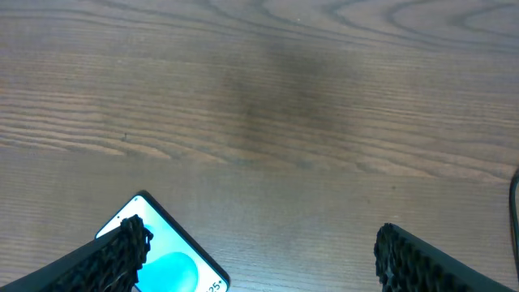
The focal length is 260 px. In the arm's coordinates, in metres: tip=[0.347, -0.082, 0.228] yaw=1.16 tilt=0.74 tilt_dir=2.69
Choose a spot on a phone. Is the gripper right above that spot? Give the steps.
Phone: at (181, 270)
Where the gripper would land: (252, 227)
Error right in the picture ≈ -0.081 m
Error up in the picture ≈ -0.049 m
Picture right, in the arm's axes = (cos(yaw), sin(yaw)) = (cos(1.16), sin(1.16)) = (0.399, 0.917)
Picture up, in the arm's axes = (-sin(yaw), cos(yaw)) = (-0.917, 0.399)
Move = error right · picture right + error up · picture up = -0.081 · (0.399, 0.917) + (-0.049) · (-0.917, 0.399) = (0.013, -0.094) m
Target = tip + move = (0.347, -0.082) + (0.013, -0.094) = (0.360, -0.176) m
Distance to move = √(0.013² + (-0.094)²) = 0.095 m
Lined up (within 0.02 m)? 0.095 ≥ 0.02, so no
